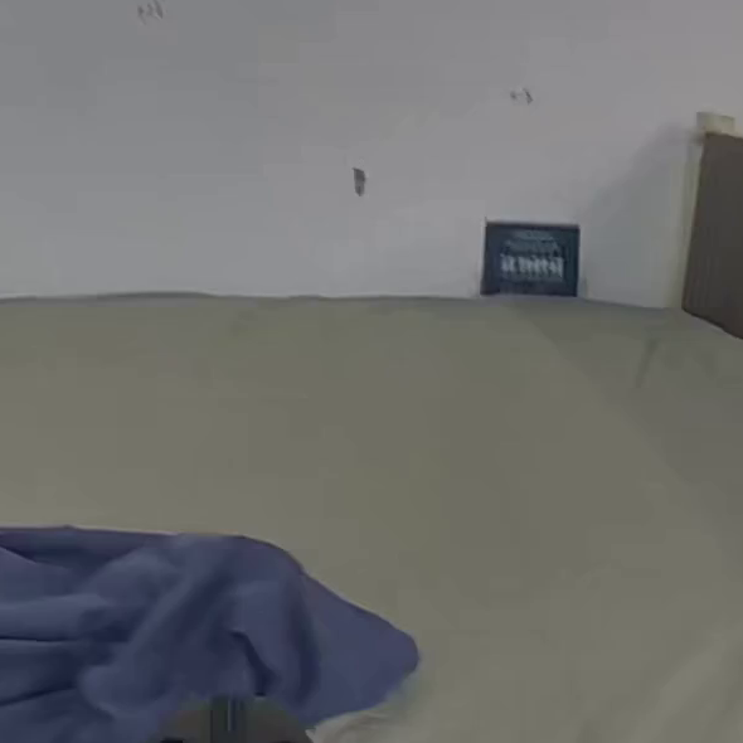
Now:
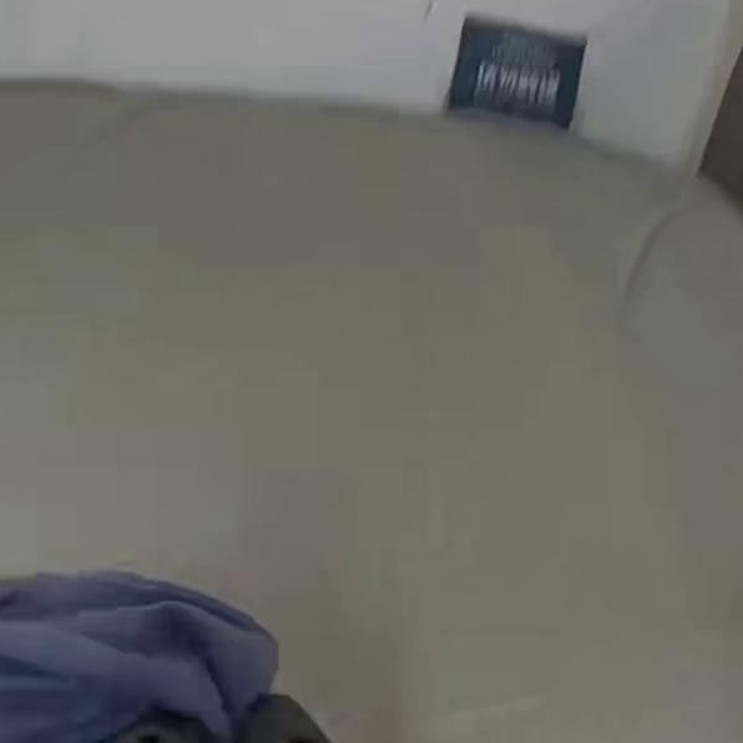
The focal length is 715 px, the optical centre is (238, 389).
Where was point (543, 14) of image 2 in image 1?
[544, 213]
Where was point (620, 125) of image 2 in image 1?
[615, 287]
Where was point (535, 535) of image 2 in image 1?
[606, 521]
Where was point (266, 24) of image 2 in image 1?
[336, 242]
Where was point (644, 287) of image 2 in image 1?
[648, 388]
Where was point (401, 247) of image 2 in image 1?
[471, 384]
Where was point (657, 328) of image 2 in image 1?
[662, 408]
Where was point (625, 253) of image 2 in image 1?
[631, 370]
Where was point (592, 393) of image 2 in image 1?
[624, 448]
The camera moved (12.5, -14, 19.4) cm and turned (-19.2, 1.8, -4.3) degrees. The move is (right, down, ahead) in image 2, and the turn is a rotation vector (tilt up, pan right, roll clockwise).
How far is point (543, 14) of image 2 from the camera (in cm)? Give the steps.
Match in image 1: (544, 213)
Lens distortion: too large to triangulate
Estimated depth ≈ 79.1 cm
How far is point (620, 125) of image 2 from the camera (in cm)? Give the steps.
Match in image 1: (615, 287)
Lens distortion: too large to triangulate
Estimated depth ≈ 87.6 cm
